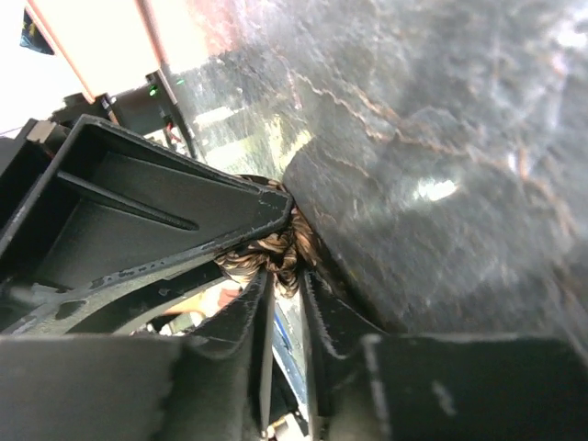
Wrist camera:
the surface at (x=166, y=114) compared to the surface at (x=183, y=279), nearer	surface at (x=183, y=279)
further back: the surface at (x=155, y=49) or the surface at (x=176, y=216)	surface at (x=155, y=49)
the surface at (x=183, y=279) → the surface at (x=155, y=49) length (cm)	30.8
nearest pick (the surface at (x=422, y=220), the surface at (x=221, y=184))	surface at (x=422, y=220)
